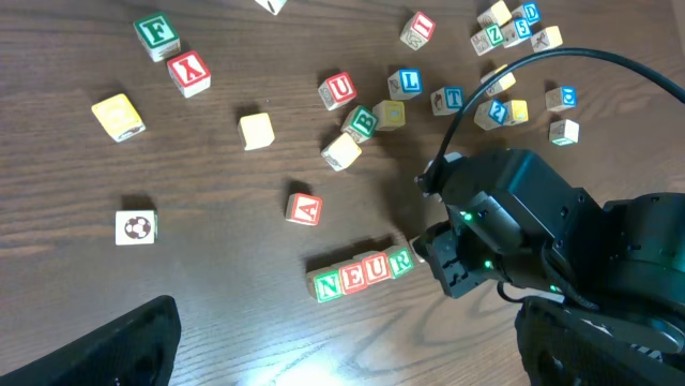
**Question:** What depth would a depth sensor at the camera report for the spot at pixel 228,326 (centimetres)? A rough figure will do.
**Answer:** 37cm

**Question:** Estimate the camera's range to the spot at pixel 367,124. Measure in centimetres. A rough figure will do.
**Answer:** 41cm

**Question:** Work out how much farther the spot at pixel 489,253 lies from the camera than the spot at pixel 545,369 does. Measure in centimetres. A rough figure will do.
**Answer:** 23cm

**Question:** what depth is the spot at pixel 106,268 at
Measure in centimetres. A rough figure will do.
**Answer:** 33cm

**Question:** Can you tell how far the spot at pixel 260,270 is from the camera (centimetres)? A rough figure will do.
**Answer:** 38cm

